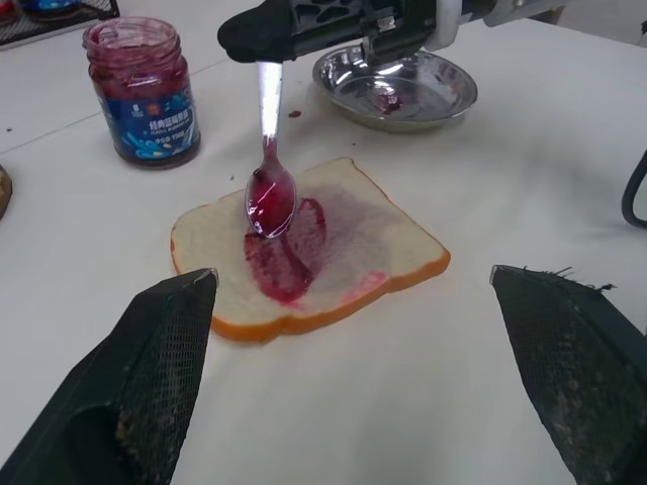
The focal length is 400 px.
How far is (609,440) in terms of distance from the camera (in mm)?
63

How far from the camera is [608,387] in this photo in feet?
0.208

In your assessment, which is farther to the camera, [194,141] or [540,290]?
[194,141]

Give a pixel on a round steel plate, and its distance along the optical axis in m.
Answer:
(394,86), 0.373 m

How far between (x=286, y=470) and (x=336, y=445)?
0.071ft

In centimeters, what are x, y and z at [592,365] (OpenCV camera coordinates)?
(4.5, 2.0, 6.6)

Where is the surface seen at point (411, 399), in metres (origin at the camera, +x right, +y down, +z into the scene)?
(0.039, 0.068, 0.176)

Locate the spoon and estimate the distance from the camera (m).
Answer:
(269,152), 0.225 m

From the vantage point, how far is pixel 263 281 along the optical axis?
19.8 cm

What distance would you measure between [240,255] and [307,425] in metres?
0.090

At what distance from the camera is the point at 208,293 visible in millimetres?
95

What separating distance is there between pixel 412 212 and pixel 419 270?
5.9cm

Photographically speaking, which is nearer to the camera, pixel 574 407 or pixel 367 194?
pixel 574 407

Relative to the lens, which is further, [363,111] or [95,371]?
[363,111]

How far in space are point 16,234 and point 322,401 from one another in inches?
7.69

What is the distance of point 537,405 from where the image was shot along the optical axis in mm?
83

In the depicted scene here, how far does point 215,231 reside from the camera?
220mm

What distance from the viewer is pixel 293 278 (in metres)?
0.201

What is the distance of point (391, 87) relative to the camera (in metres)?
0.372
